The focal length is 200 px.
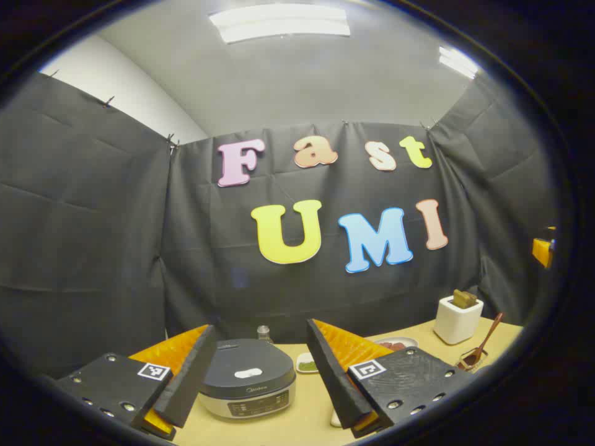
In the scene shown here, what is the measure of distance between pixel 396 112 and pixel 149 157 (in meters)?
3.275

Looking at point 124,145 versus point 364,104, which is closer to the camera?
point 124,145

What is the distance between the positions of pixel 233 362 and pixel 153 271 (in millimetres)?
832

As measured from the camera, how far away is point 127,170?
0.763 meters

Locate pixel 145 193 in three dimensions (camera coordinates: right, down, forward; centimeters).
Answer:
(-87.6, -20.5, 89.2)

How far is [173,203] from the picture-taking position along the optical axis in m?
1.042

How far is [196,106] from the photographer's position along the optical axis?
2378mm

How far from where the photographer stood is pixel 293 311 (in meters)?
0.851

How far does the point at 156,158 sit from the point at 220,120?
231.3 centimetres

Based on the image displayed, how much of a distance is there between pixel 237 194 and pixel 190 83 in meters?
2.610

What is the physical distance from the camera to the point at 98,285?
0.473 metres

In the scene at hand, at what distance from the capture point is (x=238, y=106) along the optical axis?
8.189 feet

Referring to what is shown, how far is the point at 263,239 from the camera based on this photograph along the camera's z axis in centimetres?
95.4

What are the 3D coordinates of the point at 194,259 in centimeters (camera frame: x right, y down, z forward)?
(-53.5, 22.1, 92.5)

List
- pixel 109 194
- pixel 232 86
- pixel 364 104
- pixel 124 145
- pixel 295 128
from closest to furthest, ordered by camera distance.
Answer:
pixel 109 194, pixel 124 145, pixel 295 128, pixel 232 86, pixel 364 104

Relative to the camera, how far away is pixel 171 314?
0.817 meters

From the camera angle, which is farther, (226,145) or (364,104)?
(364,104)

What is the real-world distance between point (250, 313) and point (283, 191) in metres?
0.743

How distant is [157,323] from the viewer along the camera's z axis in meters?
0.728

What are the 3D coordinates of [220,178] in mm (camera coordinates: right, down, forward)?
(-454, -309, 1101)

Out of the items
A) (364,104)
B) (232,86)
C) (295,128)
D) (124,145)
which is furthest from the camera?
(364,104)

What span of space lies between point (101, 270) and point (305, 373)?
3.084ft
